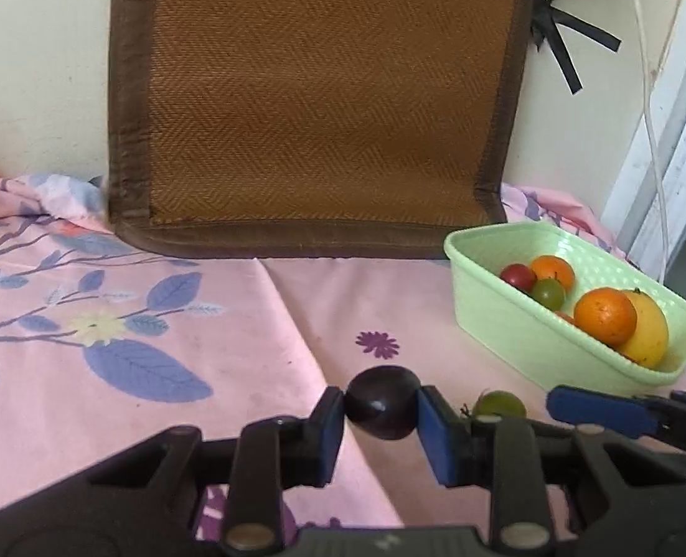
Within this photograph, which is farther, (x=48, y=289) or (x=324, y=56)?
(x=324, y=56)

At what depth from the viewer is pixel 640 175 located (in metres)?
0.556

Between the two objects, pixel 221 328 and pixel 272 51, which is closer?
pixel 221 328

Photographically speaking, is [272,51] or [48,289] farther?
[272,51]

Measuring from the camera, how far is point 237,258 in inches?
13.38

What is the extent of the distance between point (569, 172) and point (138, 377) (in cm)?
56.3

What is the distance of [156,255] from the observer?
31.6 centimetres

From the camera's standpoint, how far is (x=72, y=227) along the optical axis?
0.326 m

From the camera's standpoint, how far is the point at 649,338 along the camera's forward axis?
0.245m

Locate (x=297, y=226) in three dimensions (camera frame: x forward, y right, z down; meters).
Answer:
(0.372, -0.037, -0.041)

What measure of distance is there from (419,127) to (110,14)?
29.9 cm

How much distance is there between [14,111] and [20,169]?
0.054m

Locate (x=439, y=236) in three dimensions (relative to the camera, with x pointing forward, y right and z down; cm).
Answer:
(42.1, 8.8, -3.9)

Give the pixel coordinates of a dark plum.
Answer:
[381,402]

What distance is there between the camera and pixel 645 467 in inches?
2.83

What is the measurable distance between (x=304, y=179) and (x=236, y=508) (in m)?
0.375

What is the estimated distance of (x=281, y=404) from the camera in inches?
8.39

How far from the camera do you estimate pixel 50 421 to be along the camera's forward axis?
169 mm
